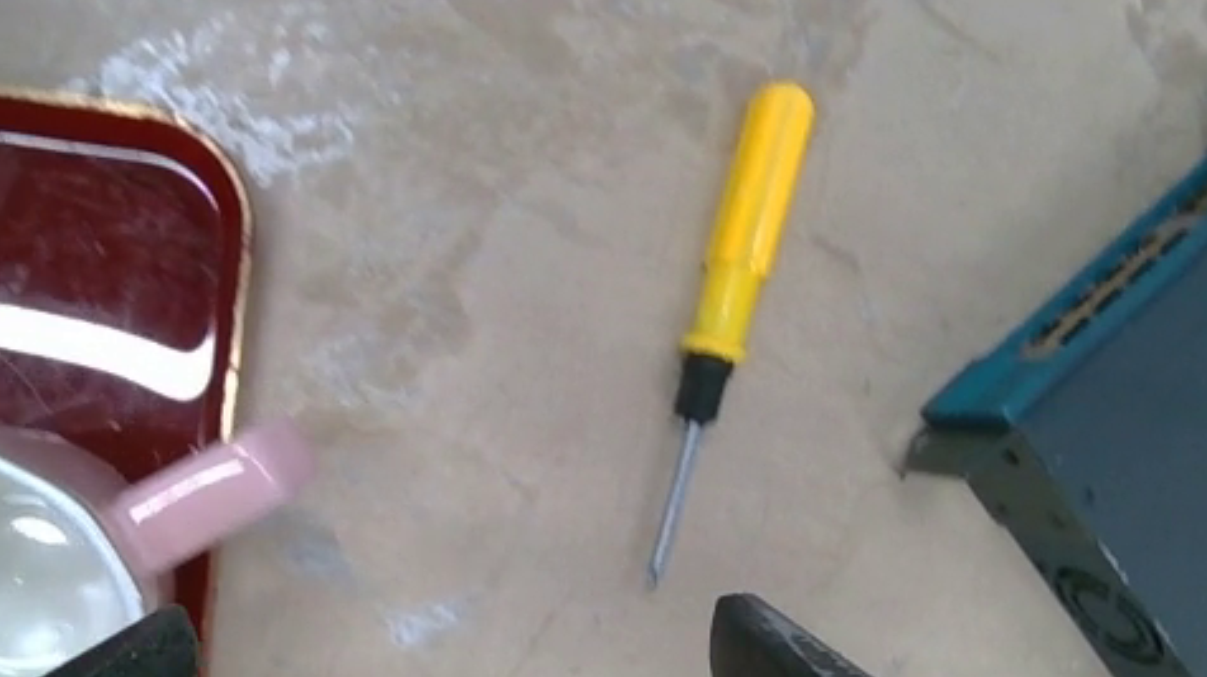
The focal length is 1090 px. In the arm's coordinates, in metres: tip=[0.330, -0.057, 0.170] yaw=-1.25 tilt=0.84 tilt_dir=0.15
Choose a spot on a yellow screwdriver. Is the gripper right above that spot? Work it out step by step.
Yellow screwdriver: at (782, 112)
Going straight down, the gripper lands at: (378, 521)
Gap right in the image ≈ 0.110 m
Gap up in the image ≈ 0.115 m
Image right, in the arm's axes = (cos(yaw), sin(yaw)) = (cos(-1.25), sin(-1.25)) = (0.315, -0.949)
Image up, in the arm's axes = (-sin(yaw), cos(yaw)) = (0.949, 0.315)
Move = gap right * image right + gap up * image up = 0.110 * (0.315, -0.949) + 0.115 * (0.949, 0.315) = (0.144, -0.068) m
Target = tip + move = (0.330, -0.057) + (0.144, -0.068) = (0.474, -0.125) m
Length of the move = sqrt(0.144^2 + (-0.068)^2) = 0.159 m
Lined up (within 0.02 m)? 0.159 >= 0.02, so no
